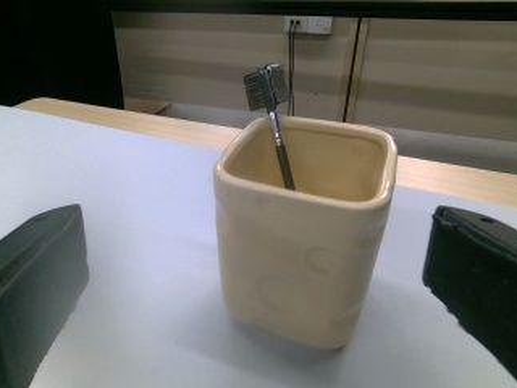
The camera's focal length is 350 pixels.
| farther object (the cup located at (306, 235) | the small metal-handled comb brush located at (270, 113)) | The small metal-handled comb brush |
